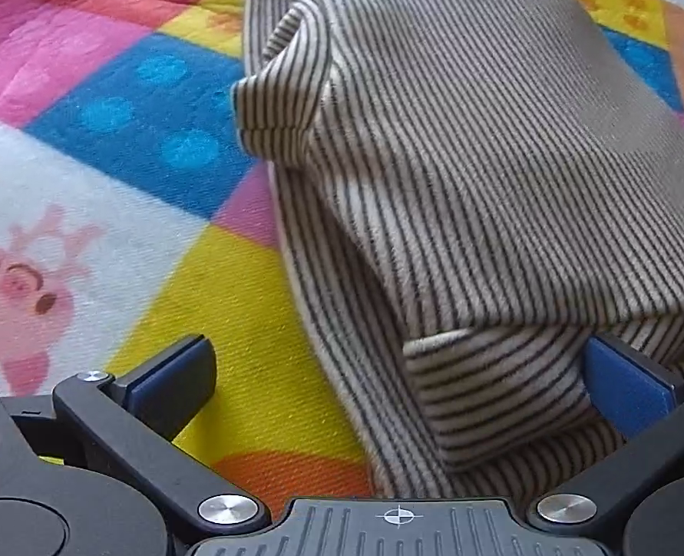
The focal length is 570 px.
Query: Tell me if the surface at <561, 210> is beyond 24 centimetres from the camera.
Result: No.
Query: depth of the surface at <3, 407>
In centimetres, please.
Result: 8.5 centimetres.
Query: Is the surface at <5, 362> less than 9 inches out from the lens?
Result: Yes.
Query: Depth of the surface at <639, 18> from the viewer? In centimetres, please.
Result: 37.3 centimetres.
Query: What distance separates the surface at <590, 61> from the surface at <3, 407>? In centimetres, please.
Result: 25.7 centimetres.
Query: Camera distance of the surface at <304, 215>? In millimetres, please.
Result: 171 millimetres.
